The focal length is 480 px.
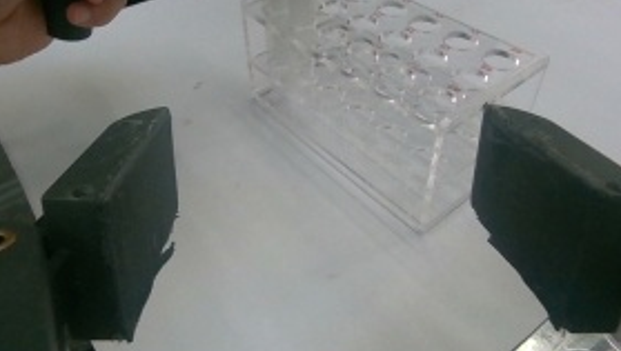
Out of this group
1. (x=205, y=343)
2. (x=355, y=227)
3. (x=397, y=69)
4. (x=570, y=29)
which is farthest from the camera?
(x=570, y=29)

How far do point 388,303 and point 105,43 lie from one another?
1.012 ft

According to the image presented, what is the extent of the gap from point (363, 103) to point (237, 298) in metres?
0.111

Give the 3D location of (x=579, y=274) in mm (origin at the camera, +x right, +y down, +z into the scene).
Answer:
(42, 15, 78)

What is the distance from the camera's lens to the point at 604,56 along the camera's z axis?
0.355 metres

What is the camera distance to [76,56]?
1.221 ft

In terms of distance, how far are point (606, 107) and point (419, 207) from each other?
0.537ft

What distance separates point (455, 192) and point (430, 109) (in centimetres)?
6.6

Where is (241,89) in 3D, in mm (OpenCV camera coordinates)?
(-49, -61, 337)

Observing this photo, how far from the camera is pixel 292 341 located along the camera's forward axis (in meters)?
0.214

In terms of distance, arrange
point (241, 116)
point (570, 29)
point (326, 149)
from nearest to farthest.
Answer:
point (326, 149) → point (241, 116) → point (570, 29)

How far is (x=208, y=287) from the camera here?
0.232m

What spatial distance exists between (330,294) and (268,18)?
0.507 ft

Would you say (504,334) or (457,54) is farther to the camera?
(457,54)

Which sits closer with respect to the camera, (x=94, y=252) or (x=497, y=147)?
(x=94, y=252)

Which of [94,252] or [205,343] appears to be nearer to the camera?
[94,252]

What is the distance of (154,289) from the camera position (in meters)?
0.231

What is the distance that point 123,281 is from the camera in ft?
0.244

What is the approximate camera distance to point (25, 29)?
224mm

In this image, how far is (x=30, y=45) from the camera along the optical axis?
231mm

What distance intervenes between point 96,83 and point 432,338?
285mm

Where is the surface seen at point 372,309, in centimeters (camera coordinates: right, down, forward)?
(2.8, 6.1, 22.4)

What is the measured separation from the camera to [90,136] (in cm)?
30.7
